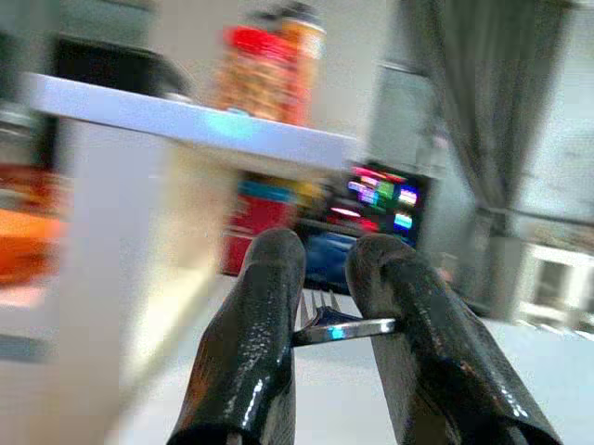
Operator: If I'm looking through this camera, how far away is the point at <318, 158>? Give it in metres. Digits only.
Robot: 0.403
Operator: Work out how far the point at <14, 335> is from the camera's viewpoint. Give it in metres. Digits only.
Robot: 0.382
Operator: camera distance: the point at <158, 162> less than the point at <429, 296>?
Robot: no
